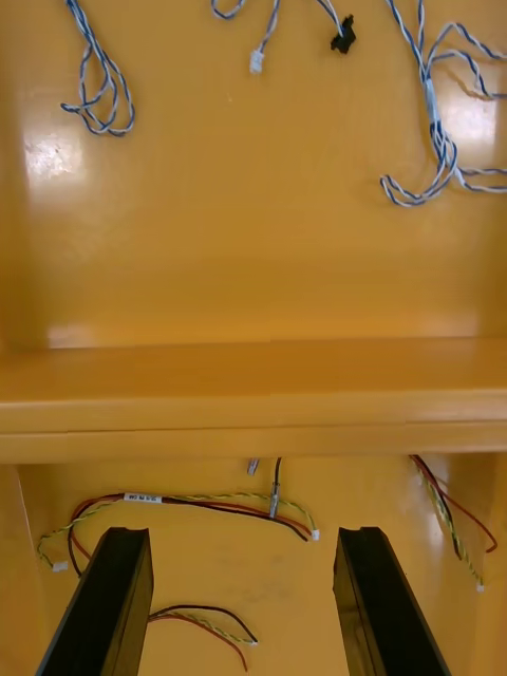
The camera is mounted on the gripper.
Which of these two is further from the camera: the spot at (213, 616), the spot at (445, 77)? The spot at (213, 616)
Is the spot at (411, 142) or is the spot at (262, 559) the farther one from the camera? The spot at (262, 559)
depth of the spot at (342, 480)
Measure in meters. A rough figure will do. ~0.26 m
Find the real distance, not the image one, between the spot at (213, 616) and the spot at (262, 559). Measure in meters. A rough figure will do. ~0.06 m
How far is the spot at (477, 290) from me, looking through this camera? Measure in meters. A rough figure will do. ~0.23 m
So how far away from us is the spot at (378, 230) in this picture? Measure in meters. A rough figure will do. ~0.22 m
